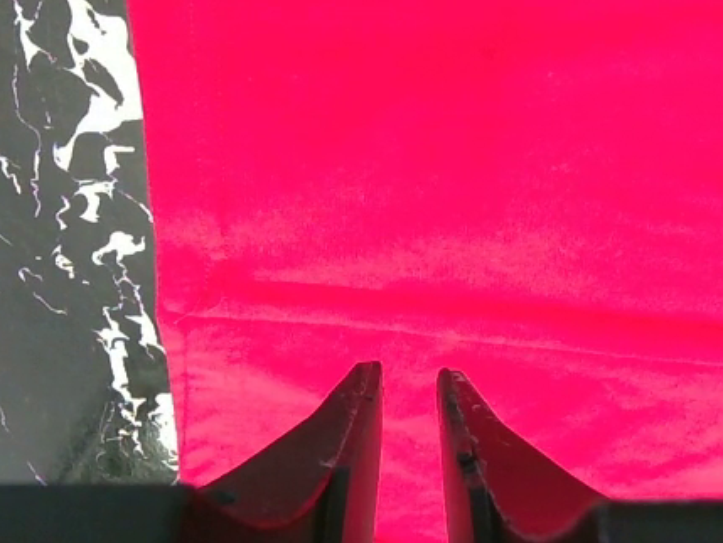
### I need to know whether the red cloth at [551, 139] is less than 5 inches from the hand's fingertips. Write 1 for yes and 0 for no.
1

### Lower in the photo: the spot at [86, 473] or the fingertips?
the spot at [86, 473]

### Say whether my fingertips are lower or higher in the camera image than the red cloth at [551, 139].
lower

